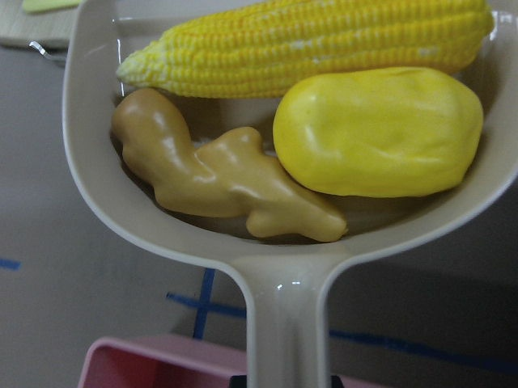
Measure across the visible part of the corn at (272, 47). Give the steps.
Real size ≈ 16.6 cm
Opposite edges: (130, 54), (481, 39)
Apparent size = √((481 − 130)² + (54 − 39)²) = 351 px
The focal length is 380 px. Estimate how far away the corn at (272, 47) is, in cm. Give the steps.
Depth = focal length × real size ÷ apparent size = 380 × 16.6 ÷ 351 = 18.0 cm
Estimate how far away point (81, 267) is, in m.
0.370
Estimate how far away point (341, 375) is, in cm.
30.2
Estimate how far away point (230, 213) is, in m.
0.183
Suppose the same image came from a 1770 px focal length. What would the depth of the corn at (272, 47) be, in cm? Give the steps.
Depth = focal length × real size ÷ apparent size = 1770 × 16.6 ÷ 351 = 83.7 cm
